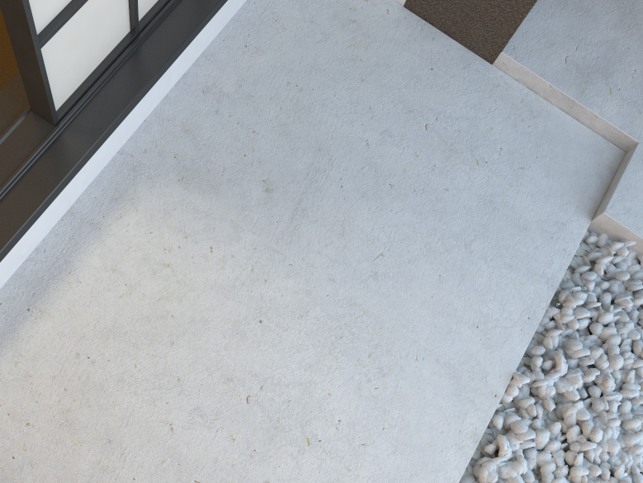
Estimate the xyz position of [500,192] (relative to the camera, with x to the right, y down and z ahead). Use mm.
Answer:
(494, -132, 2037)

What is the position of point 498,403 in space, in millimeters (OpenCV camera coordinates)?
(445, 405, 1801)

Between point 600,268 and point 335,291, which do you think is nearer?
point 335,291

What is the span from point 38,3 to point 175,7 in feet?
1.77

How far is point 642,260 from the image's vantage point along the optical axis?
2.05 metres

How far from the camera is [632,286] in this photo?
201 cm

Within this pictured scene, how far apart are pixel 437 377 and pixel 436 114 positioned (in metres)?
0.75

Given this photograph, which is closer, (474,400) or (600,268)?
(474,400)

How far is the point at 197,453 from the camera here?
1.60 meters

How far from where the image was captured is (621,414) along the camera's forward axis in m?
1.88

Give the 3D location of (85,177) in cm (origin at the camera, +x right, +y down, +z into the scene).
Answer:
(-56, -15, 175)

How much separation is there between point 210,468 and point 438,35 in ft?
4.56

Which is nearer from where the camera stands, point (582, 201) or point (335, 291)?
point (335, 291)

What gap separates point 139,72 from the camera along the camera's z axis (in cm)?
178

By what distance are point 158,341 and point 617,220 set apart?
4.15ft

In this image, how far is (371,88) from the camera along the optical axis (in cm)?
208

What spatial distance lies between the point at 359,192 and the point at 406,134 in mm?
233

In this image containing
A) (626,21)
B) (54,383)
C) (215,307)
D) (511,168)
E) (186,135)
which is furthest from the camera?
(626,21)

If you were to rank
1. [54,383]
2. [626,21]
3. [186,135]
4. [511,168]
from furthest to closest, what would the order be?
[626,21], [511,168], [186,135], [54,383]

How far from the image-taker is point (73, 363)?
1.62m

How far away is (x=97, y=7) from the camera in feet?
5.21

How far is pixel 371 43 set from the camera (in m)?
2.13

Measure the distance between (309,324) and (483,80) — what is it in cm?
92
